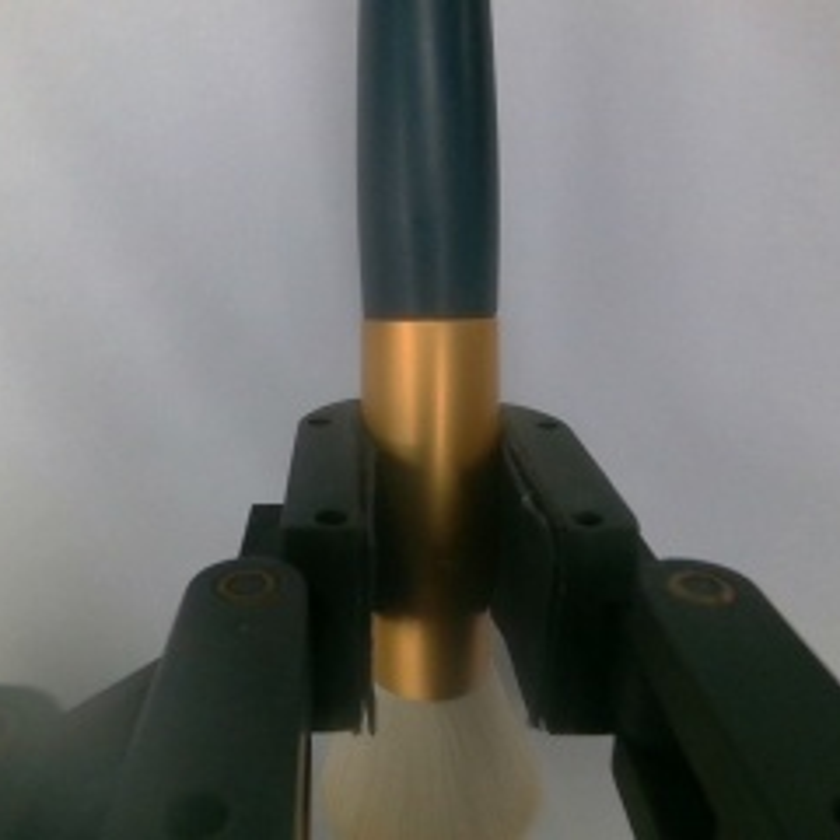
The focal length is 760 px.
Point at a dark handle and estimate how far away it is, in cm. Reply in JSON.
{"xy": [428, 183], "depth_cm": 7.9}
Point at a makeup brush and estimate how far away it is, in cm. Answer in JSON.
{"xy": [425, 117], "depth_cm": 7.9}
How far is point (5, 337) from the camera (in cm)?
13.5
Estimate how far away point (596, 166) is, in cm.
12.8
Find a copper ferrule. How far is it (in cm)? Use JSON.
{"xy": [428, 358], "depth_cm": 8.0}
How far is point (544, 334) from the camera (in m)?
0.13
